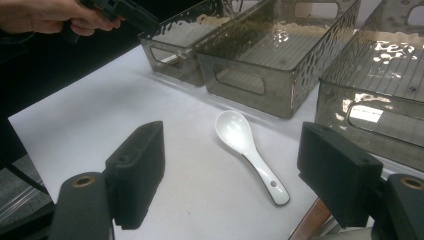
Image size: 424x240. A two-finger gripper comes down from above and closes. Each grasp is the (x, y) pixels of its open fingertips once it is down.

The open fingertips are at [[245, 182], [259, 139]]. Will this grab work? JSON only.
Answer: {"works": false, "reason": "slips"}

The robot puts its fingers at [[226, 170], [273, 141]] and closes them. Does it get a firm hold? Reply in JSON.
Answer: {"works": true}

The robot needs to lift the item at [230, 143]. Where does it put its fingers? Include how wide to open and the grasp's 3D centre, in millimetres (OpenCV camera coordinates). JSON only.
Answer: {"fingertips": [[235, 164], [265, 147]], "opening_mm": 43, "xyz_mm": [46, 42, 257]}

